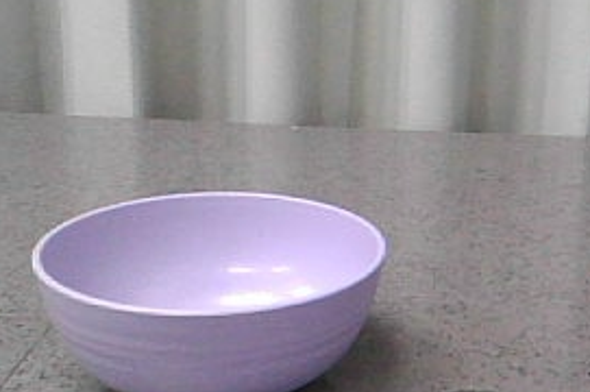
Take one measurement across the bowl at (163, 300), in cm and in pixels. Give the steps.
Actual size ≈ 11.7 cm
Endpoints: (42, 300), (371, 300)
Apparent size = 371 − 42 = 329 px
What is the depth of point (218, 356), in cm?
37.4
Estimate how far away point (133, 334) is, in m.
0.370
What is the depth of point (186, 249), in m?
0.482
